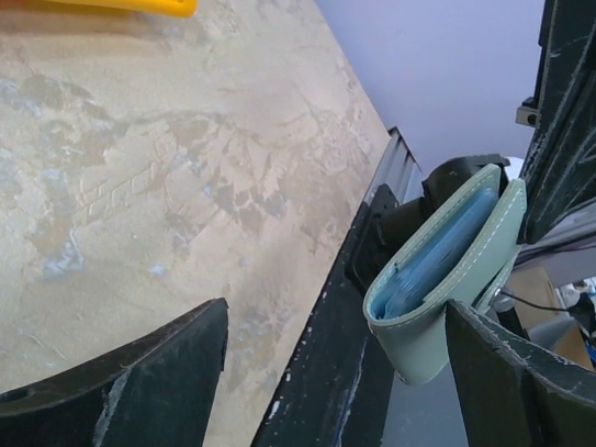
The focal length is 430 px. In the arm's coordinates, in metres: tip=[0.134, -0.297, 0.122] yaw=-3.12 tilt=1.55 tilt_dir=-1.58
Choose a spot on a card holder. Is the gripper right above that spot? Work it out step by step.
Card holder: at (413, 336)
Where the gripper would land: (137, 386)
Offset right in the image ≈ 0.015 m
Offset up in the image ≈ -0.009 m (measured in the arm's xy plane; from this camera angle, the point appears above the landing spot)
Image right, in the arm's axes = (cos(yaw), sin(yaw)) = (cos(-3.12), sin(-3.12)) = (-1.000, -0.022)
Image up, in the arm's axes = (-sin(yaw), cos(yaw)) = (0.022, -1.000)
Move = offset right × image right + offset up × image up = 0.015 × (-1.000, -0.022) + (-0.009) × (0.022, -1.000) = (-0.015, 0.009) m
Target = tip + move = (0.134, -0.297) + (-0.015, 0.009) = (0.119, -0.288) m
Distance to move = √((-0.015)² + 0.009²) = 0.017 m
Lined up (within 0.02 m)? 0.017 < 0.02, so yes
